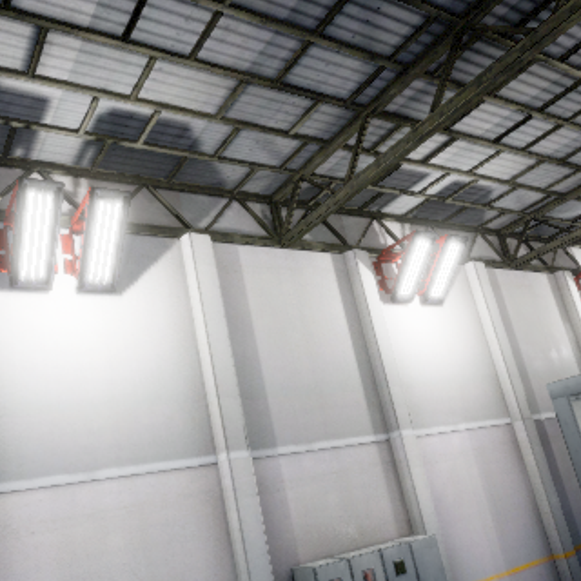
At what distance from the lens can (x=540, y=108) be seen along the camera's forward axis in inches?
450

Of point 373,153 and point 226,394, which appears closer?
point 226,394

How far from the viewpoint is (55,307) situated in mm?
8463

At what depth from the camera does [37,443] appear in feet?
24.7

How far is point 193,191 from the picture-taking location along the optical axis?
431 inches

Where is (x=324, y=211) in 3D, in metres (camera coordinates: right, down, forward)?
(0.53, -1.37, 10.80)

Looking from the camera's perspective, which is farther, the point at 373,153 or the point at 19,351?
the point at 373,153

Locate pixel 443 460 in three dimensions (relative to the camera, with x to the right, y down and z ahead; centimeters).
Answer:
(308, 354, 1208)

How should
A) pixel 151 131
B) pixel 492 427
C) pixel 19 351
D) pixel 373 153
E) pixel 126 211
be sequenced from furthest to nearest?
pixel 492 427, pixel 373 153, pixel 151 131, pixel 126 211, pixel 19 351

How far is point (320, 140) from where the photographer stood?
10624 millimetres

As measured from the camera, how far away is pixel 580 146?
1326cm

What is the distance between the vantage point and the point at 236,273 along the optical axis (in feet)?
35.5

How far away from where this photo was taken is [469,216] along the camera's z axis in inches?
611

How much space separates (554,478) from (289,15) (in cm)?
1177

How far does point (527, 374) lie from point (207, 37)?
446 inches

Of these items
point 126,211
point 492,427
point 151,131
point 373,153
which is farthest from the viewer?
point 492,427

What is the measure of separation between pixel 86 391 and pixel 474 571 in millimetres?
8356

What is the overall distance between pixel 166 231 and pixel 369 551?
6.46 meters

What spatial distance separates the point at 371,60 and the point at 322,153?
86.1 inches

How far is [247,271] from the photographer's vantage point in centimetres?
1099

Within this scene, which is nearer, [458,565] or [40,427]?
[40,427]

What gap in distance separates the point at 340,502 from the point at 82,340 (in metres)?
5.29

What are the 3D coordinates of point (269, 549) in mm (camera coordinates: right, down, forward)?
(-365, 4163, 8960)
